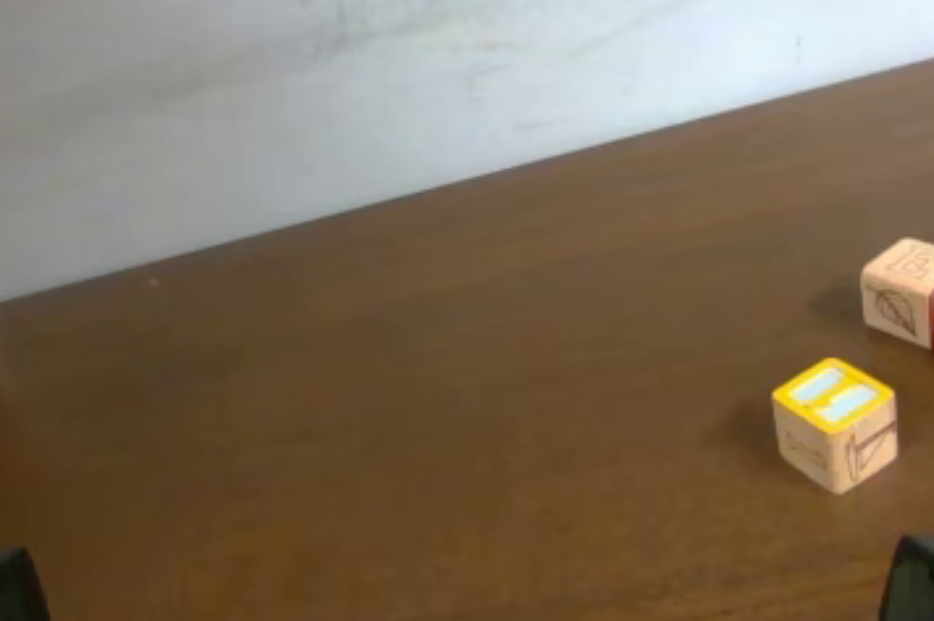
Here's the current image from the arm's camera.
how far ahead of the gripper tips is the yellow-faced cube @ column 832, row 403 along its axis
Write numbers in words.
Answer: One hundred seventy-seven millimetres
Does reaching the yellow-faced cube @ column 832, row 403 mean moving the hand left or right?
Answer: Right
